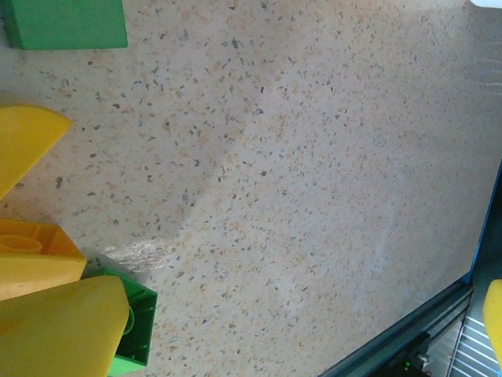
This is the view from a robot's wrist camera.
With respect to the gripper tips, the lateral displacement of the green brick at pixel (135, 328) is 7.0 cm left.
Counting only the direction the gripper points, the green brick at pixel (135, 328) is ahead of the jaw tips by 3.3 cm.
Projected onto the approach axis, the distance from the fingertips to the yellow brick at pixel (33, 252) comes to 1.6 cm.
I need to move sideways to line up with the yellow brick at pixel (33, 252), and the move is 8.2 cm left.
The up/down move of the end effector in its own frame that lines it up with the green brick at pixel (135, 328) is 5.6 cm down.
